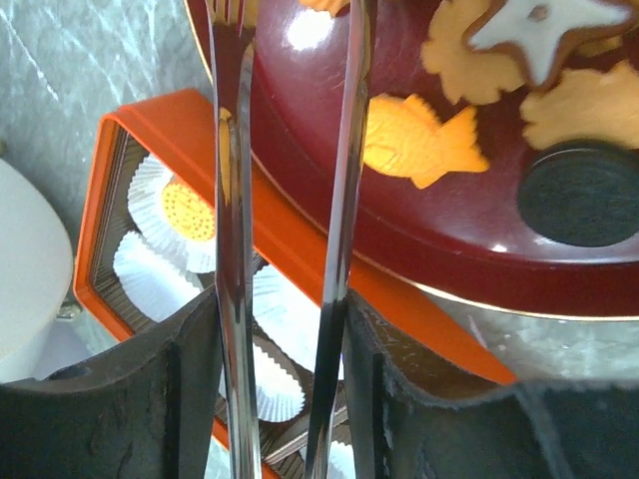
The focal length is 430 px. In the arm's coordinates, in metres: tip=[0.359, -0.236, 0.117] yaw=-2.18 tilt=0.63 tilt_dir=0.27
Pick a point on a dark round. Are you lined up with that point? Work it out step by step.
Dark round: at (586, 195)
Where the gripper would land if lowered straight down: (283, 292)
Gap right in the picture ≈ 0.085 m
Gap up in the picture ≈ 0.027 m
Picture right, in the arm's axes = (cos(yaw), sin(yaw)) = (cos(-2.18), sin(-2.18)) = (-0.572, -0.820)
Picture up, in the arm's axes = (-sin(yaw), cos(yaw)) = (0.820, -0.572)
Move = gap right * picture right + gap up * picture up = 0.085 * (-0.572, -0.820) + 0.027 * (0.820, -0.572) = (-0.026, -0.085) m
New position = tip + move = (0.359, -0.236) + (-0.026, -0.085) = (0.333, -0.321) m
Length of the move = sqrt((-0.026)^2 + (-0.085)^2) = 0.089 m
Lined up (within 0.02 m)? 0.089 >= 0.02, so no
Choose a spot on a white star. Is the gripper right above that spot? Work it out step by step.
White star: at (530, 24)
Where the gripper would land if lowered straight down: (283, 292)
Gap right in the picture ≈ 0.053 m
Gap up in the picture ≈ 0.083 m
Picture right, in the arm's axes = (cos(yaw), sin(yaw)) = (cos(-2.18), sin(-2.18)) = (-0.572, -0.820)
Picture up, in the arm's axes = (-sin(yaw), cos(yaw)) = (0.820, -0.572)
Move = gap right * picture right + gap up * picture up = 0.053 * (-0.572, -0.820) + 0.083 * (0.820, -0.572) = (0.038, -0.091) m
New position = tip + move = (0.359, -0.236) + (0.038, -0.091) = (0.397, -0.327) m
Length of the move = sqrt(0.038^2 + (-0.091)^2) = 0.099 m
Lined up (within 0.02 m)? 0.099 >= 0.02, so no
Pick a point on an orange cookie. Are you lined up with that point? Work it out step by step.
Orange cookie: at (606, 107)
Where the gripper would land if lowered straight down: (283, 292)
Gap right in the picture ≈ 0.082 m
Gap up in the picture ≈ 0.059 m
Picture right, in the arm's axes = (cos(yaw), sin(yaw)) = (cos(-2.18), sin(-2.18)) = (-0.572, -0.820)
Picture up, in the arm's axes = (-sin(yaw), cos(yaw)) = (0.820, -0.572)
Move = gap right * picture right + gap up * picture up = 0.082 * (-0.572, -0.820) + 0.059 * (0.820, -0.572) = (0.001, -0.101) m
New position = tip + move = (0.359, -0.236) + (0.001, -0.101) = (0.360, -0.337) m
Length of the move = sqrt(0.001^2 + (-0.101)^2) = 0.101 m
Lined up (within 0.02 m)? 0.101 >= 0.02, so no
